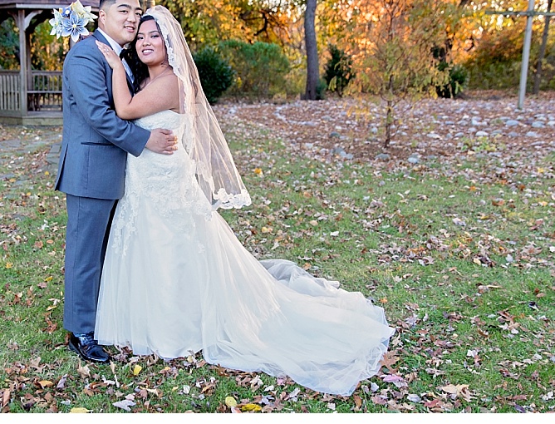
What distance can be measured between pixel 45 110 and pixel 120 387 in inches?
538

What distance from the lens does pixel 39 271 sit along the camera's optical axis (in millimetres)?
5216

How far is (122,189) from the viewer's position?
12.5 ft

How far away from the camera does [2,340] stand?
13.3 ft

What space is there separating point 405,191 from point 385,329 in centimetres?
415

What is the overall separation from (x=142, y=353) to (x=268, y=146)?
757 centimetres

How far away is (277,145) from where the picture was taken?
11.3 metres

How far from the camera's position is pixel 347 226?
21.8ft

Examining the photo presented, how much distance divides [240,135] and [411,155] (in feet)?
11.7

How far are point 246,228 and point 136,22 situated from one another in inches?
127

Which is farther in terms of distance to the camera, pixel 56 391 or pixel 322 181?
pixel 322 181

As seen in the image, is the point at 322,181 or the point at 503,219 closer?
the point at 503,219

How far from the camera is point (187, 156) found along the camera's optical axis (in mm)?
3879

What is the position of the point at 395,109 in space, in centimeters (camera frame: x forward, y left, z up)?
(1446, -283, 248)

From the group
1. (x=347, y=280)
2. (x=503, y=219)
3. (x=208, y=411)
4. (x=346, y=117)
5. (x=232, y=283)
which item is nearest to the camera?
(x=208, y=411)

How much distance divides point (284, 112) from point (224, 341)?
1215 centimetres

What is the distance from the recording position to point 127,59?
388cm

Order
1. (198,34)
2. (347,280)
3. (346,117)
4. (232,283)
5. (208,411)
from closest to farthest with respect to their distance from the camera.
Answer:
(208,411), (232,283), (347,280), (346,117), (198,34)

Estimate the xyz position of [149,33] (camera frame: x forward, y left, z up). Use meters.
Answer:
(3.57, 0.77, 1.08)

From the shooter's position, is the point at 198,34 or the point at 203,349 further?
the point at 198,34

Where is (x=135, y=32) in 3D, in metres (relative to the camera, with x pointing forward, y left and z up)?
(3.66, 0.89, 1.12)

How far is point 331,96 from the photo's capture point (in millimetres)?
19274

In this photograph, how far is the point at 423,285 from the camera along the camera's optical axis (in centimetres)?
511
